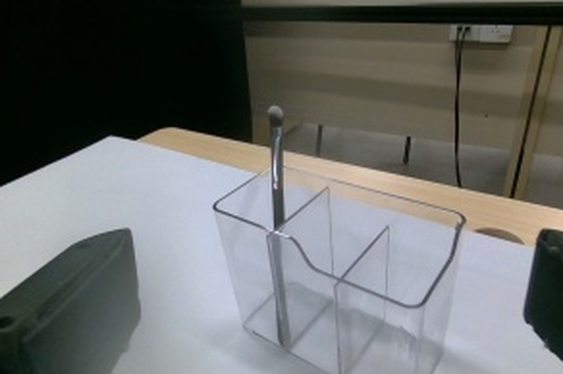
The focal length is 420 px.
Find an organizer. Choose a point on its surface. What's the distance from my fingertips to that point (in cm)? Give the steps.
Where the fingertips would meet: pixel (327, 241), depth ≈ 11.2 cm
Organizer: pixel (332, 305), depth ≈ 21.6 cm
Ahead = object depth - fingertip depth = 21.6 - 11.2 = 10.4 cm
Right of the fingertips ≈ 1.1 cm
Down from the fingertips ≈ 3.9 cm
Distance = sqrt(ahead^2 + right^2 + down^2) = sqrt(10.4^2 + 1.1^2 + 3.9^2) = 11.2 cm
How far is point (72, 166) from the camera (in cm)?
55.5
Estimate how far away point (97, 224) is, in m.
0.427
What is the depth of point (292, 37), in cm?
157.2
